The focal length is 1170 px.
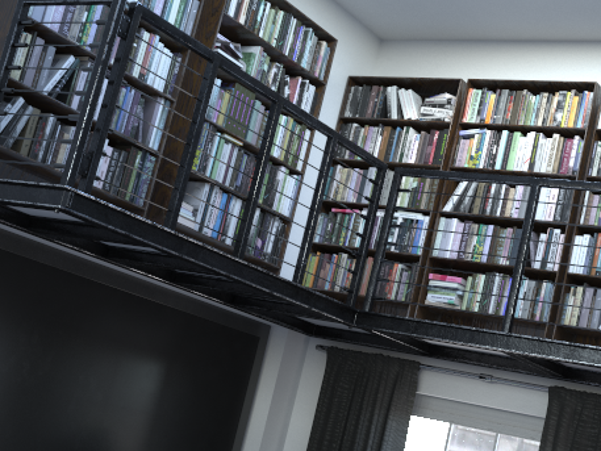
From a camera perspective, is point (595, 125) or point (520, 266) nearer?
point (520, 266)

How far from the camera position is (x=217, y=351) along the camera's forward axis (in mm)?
7102

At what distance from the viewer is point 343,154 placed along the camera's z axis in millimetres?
7594

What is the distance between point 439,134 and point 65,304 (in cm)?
256

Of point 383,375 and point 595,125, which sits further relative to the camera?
point 383,375

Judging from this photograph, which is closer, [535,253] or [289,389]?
[535,253]

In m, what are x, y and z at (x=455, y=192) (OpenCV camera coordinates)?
(0.95, -0.20, 7.04)

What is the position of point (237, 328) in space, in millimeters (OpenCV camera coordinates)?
(-385, 632, 7224)

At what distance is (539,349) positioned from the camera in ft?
18.8

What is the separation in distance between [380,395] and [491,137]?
5.63 ft

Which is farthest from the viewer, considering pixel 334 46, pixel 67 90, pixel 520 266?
pixel 334 46

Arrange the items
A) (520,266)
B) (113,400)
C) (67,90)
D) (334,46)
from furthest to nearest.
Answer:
(334,46), (113,400), (520,266), (67,90)

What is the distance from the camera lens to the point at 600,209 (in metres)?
6.48

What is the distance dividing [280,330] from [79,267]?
1.75m

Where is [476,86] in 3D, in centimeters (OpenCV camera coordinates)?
(111, -88, 726)

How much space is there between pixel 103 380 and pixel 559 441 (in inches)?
99.2

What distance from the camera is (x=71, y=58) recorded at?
5494mm

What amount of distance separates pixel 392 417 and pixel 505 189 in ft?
5.06

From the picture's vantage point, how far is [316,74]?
22.9 ft

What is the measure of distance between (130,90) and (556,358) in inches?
97.6

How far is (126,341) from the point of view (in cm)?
648

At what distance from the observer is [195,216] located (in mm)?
6280

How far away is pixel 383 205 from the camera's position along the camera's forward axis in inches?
286
